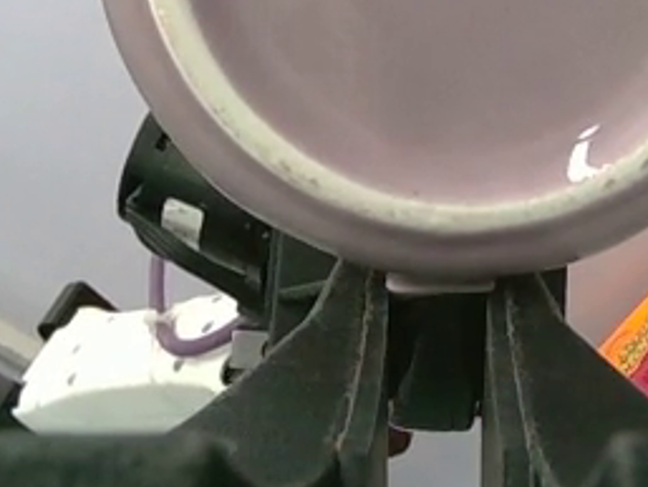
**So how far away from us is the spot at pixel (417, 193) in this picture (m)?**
0.108 metres.

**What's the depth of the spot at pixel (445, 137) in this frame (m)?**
0.108 metres.

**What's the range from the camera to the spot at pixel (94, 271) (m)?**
0.872 metres.

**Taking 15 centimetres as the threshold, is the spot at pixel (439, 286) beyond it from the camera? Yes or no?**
No.

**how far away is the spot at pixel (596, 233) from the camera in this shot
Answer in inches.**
4.2 inches.

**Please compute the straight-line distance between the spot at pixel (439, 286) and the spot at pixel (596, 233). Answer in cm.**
2.0 centimetres.

